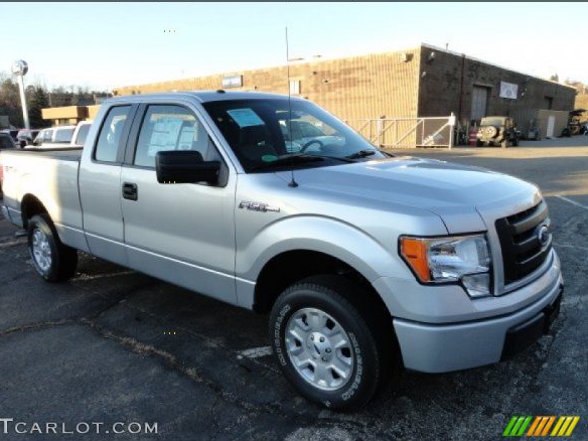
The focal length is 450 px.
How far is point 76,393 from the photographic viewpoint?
9.86 feet

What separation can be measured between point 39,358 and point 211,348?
4.36 ft

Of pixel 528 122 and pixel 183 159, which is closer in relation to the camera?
pixel 183 159

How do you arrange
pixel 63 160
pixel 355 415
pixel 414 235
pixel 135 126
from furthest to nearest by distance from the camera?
pixel 63 160 > pixel 135 126 > pixel 355 415 > pixel 414 235

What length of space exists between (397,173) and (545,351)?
5.94 ft

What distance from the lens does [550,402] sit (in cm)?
282

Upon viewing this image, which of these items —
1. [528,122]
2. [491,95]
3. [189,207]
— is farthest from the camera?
[528,122]

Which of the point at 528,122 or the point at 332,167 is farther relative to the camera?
the point at 528,122

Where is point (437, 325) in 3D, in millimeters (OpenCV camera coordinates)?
(720, 529, 2295)

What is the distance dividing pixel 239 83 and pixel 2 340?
36.0 meters

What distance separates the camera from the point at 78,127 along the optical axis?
36.0ft

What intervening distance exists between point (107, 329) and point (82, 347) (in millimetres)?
331

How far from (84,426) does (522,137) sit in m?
44.6

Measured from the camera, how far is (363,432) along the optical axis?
259 cm

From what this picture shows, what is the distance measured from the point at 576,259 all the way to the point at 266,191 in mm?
4438

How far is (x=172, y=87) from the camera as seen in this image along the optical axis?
42.9 m

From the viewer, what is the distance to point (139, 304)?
4.50 m

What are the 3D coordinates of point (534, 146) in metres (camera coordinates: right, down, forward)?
(15.15, -4.67, 28.98)

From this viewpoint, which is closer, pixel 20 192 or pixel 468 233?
pixel 468 233

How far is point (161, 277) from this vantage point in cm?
373

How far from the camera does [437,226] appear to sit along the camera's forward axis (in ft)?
7.48

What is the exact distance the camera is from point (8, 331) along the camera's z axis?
3963mm

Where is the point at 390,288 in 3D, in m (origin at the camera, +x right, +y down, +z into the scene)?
(0.50, 0.35, 2.37)
